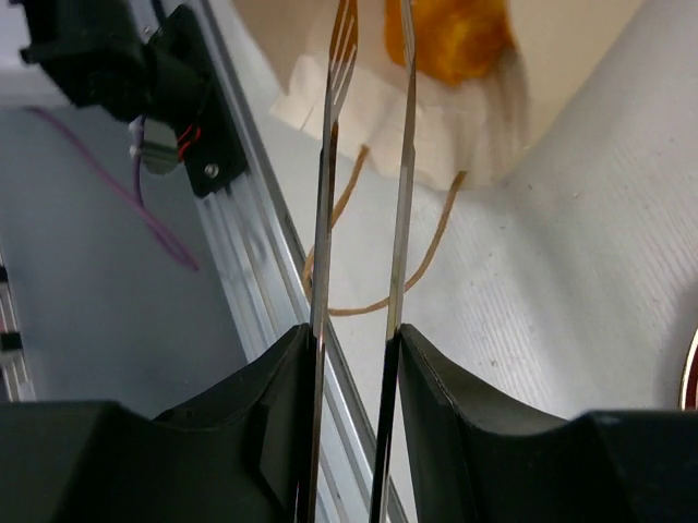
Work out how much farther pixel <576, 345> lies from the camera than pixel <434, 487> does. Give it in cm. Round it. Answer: Roughly 19 cm.
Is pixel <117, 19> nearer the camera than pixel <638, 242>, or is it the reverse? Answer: Pixel <638, 242>.
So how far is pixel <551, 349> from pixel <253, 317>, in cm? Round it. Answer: Roughly 26 cm.
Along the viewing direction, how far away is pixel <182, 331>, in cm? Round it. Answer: Roughly 46 cm.
